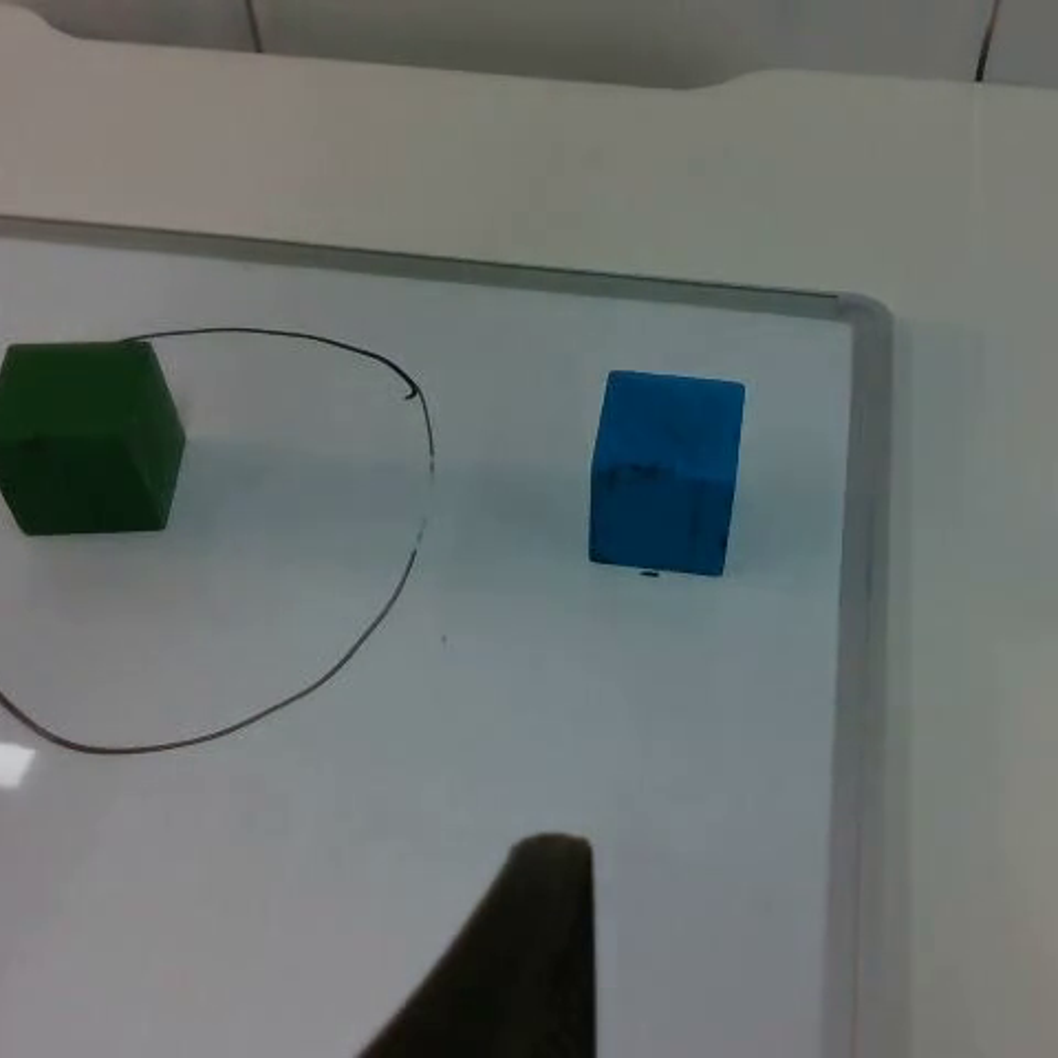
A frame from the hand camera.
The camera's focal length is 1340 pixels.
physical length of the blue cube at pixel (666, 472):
70 mm
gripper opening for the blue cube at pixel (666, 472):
49 mm
